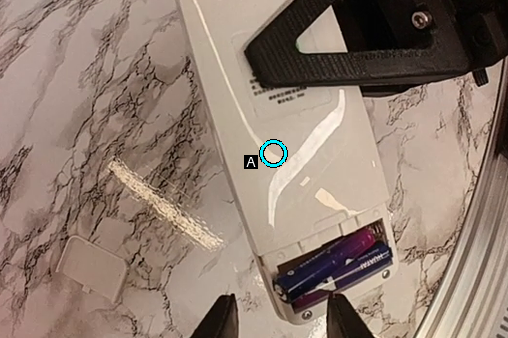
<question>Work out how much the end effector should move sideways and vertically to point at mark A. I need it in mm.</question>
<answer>Left 3mm, then up 40mm.</answer>
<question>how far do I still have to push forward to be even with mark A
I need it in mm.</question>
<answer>31mm.</answer>
